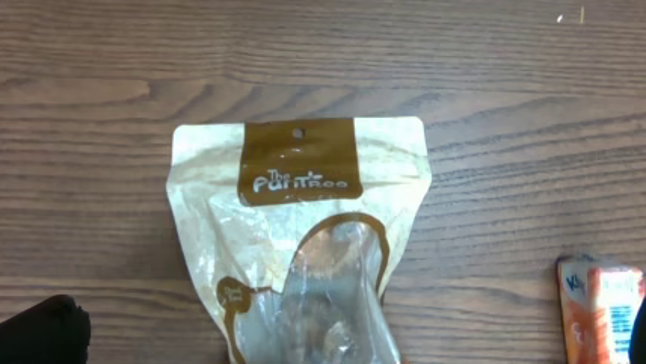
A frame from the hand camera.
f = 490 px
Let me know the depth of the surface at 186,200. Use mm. The surface at 186,200 sits about 283 millimeters away.
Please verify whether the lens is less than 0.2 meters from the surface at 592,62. no
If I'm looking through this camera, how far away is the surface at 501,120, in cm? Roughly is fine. 32 centimeters, roughly.
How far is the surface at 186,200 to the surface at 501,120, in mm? Straight line: 204 millimeters.
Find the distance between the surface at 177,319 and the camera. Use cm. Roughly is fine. Approximately 30 centimeters.
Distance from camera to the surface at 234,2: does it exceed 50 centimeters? no
